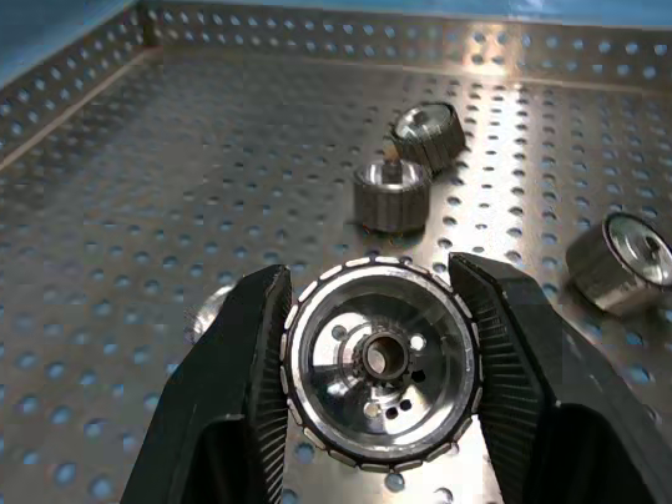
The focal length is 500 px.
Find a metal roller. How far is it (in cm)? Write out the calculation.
Pixel: (624, 266)
Endpoints: (583, 294), (661, 238)
Size in pixels = sqrt((661 - 583)^2 + (294 - 238)^2) = 96 px
Actual size ≈ 3.8 cm
Depth = focal length * actual size / size in pixels = 500 * 3.8 / 96 = 19.8 cm
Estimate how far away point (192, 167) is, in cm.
27.5
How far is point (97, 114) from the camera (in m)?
0.319
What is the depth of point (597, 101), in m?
0.304
